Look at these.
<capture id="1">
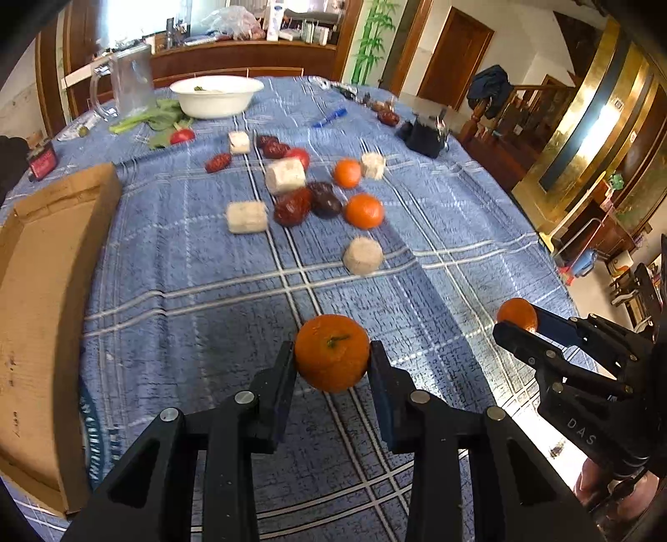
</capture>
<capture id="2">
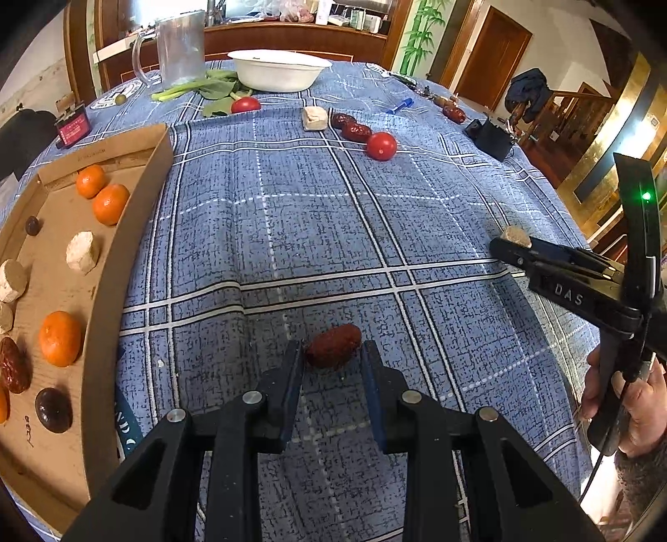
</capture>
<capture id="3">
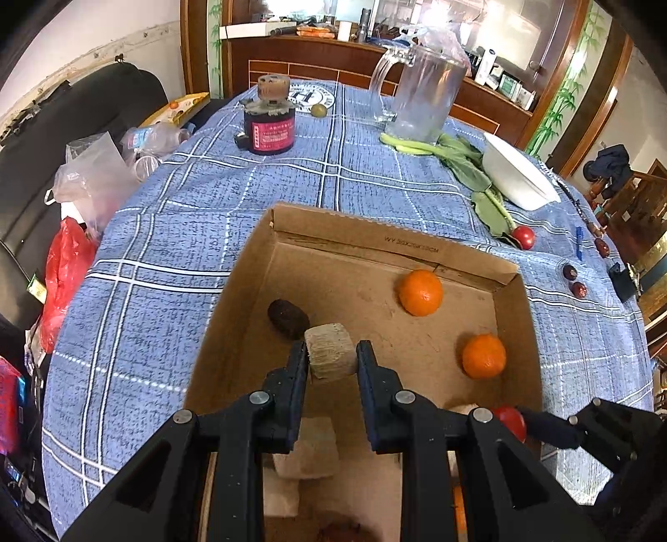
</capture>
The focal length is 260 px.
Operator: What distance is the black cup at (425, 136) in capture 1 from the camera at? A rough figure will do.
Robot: approx. 0.33 metres
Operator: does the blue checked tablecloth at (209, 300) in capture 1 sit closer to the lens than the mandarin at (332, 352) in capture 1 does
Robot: no
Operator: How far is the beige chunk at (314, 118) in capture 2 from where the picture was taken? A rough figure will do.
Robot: approx. 0.22 metres
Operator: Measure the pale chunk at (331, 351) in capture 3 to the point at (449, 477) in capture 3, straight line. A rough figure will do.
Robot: approx. 0.07 metres
